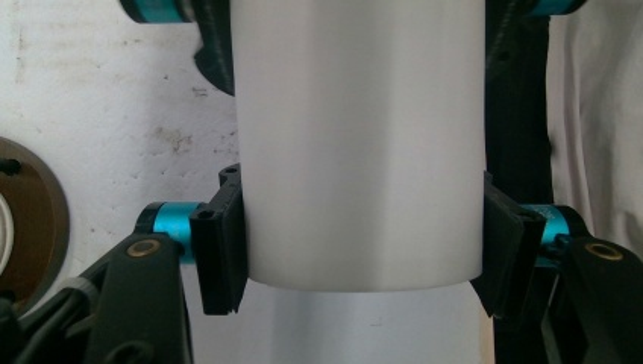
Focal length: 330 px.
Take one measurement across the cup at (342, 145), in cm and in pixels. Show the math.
True size ≈ 5.9 cm
Opposite edges: (240, 145), (484, 145)
Size in pixels = 484 - 240 = 244 px
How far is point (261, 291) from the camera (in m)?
0.177
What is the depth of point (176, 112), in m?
0.186
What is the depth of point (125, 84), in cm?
18.5
